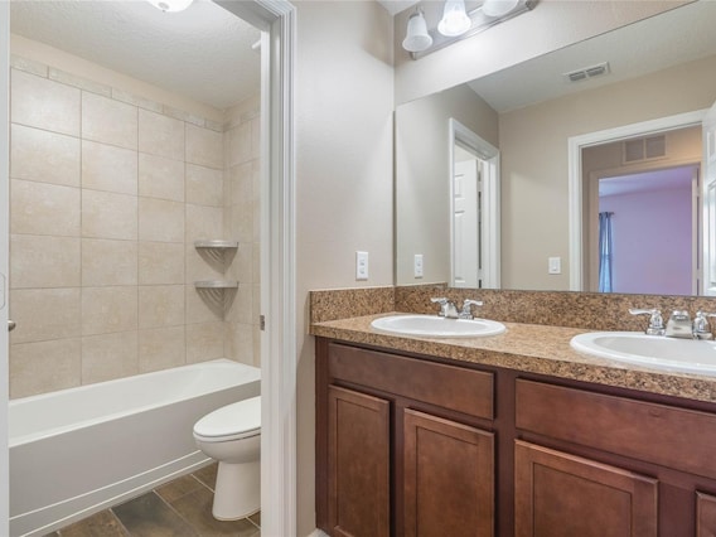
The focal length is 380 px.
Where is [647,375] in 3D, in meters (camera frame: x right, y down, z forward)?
(0.62, 0.23, 0.78)

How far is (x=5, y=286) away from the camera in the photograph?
0.89 m

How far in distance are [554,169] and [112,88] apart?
2.61 meters

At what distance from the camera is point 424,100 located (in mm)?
1829

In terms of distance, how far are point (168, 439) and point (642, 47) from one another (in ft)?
8.95

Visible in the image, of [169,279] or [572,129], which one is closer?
[572,129]

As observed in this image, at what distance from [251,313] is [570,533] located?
7.69 feet

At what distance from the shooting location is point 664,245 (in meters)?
1.24

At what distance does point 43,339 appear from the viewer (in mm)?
2219

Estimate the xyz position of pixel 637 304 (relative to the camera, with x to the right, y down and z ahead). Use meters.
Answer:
(0.95, 0.12, 1.25)

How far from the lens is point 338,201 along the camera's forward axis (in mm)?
1609

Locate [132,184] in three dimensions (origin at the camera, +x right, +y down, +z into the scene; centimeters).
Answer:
(-146, -55, 255)

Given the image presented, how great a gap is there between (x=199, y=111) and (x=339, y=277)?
2067 millimetres

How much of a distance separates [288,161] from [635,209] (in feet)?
4.06

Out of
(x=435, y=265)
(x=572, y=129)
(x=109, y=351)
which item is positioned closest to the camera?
(x=572, y=129)

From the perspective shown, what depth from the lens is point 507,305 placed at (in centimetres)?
156

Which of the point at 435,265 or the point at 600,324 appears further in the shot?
the point at 435,265

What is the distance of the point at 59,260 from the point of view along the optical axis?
7.43 feet

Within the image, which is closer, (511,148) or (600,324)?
(600,324)

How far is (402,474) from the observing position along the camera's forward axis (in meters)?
1.24

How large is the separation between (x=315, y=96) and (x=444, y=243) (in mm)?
864

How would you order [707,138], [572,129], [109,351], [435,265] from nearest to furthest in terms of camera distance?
1. [707,138]
2. [572,129]
3. [435,265]
4. [109,351]

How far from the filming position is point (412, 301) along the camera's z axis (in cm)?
183
